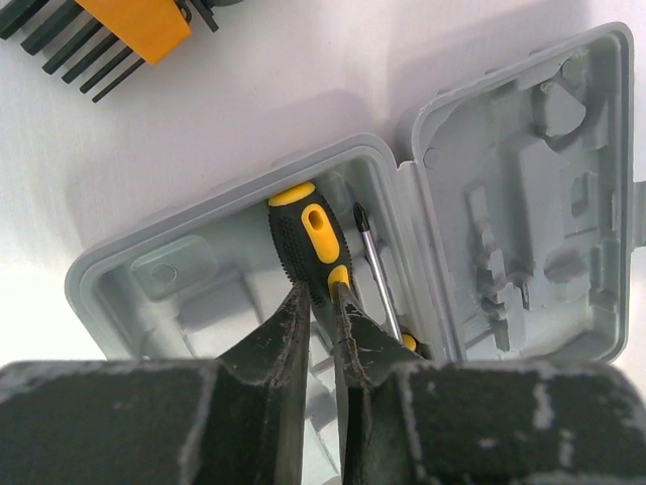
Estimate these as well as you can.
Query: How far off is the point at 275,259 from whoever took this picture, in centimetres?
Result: 16.6 cm
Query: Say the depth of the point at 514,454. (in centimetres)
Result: 3.0 cm
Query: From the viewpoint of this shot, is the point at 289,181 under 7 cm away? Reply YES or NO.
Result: NO
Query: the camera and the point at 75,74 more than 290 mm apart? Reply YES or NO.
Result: NO
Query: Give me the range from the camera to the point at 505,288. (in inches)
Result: 8.0 in
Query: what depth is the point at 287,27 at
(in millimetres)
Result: 140 mm
